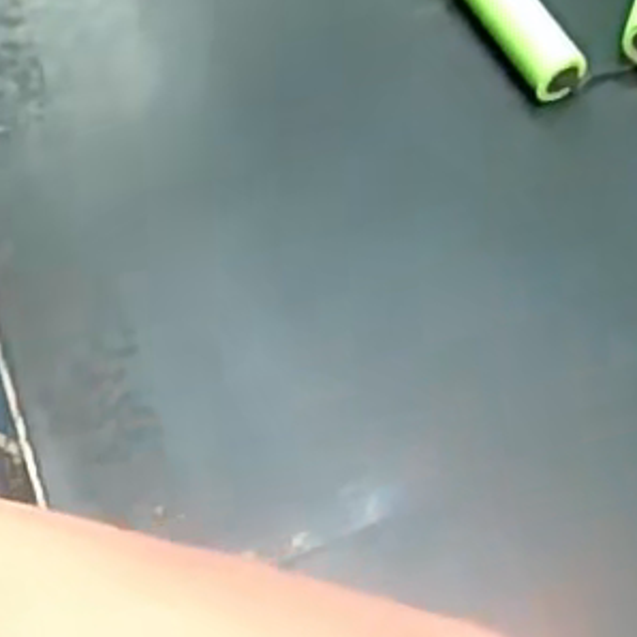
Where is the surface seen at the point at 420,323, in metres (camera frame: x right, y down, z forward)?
(0.023, 0.001, 0.308)

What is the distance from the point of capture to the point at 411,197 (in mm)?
324

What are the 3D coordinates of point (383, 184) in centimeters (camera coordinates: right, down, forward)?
(1.6, -3.3, 32.5)

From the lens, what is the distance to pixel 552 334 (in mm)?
307

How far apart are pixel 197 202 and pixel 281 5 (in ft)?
0.22

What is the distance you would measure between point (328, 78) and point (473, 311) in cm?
7.6

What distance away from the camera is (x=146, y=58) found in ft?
1.13

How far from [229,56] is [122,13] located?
0.03m

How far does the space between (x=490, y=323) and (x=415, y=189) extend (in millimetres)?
40

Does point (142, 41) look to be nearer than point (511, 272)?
No

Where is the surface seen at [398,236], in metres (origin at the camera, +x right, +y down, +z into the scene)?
(0.019, -0.020, 0.318)

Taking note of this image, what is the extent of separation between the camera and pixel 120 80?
1.117 ft

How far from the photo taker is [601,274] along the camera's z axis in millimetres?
316

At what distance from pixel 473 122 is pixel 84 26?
0.346 ft

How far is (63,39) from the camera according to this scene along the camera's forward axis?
0.34m

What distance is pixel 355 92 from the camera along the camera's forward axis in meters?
0.34

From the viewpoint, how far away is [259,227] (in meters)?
0.32

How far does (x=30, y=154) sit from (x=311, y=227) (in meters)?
0.07

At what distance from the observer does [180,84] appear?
0.34 metres

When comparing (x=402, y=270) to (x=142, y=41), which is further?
(x=142, y=41)
